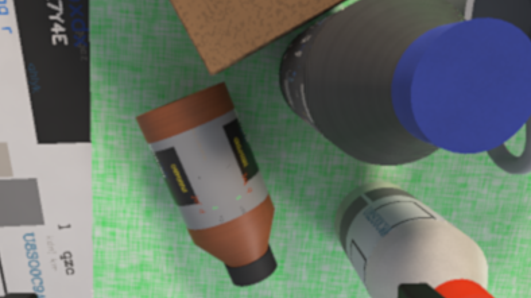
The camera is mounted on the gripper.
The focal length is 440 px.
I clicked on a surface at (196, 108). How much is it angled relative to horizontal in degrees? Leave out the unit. 20
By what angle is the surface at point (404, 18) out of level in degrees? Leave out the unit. 64
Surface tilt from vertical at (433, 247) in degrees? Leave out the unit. 31
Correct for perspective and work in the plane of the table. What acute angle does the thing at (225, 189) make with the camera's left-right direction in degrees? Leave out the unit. 69
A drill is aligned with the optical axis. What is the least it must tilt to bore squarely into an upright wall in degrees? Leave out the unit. 79
